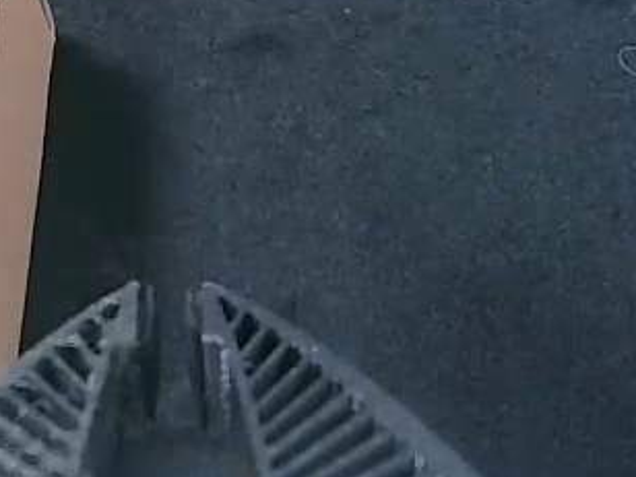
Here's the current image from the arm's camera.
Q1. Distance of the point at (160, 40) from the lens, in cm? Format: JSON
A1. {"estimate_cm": 23.8}

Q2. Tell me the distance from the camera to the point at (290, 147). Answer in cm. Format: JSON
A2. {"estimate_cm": 22.7}

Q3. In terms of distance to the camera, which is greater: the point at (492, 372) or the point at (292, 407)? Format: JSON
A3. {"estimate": "point at (492, 372)"}

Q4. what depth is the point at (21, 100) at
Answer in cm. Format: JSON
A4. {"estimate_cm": 20.5}

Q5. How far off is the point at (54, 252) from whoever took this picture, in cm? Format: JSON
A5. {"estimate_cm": 21.5}

